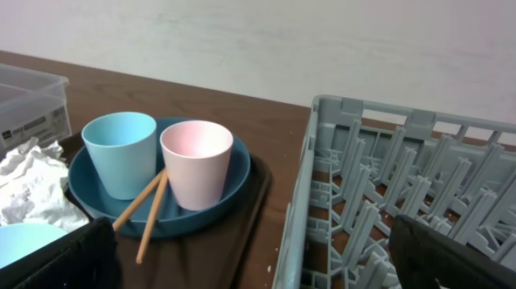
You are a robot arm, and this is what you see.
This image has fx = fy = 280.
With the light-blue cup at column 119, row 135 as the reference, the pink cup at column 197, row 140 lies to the right in the picture.
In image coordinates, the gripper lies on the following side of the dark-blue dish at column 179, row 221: right.
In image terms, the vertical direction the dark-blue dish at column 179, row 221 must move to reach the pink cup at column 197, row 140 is up.
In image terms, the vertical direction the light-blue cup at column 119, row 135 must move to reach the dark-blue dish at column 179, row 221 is down.
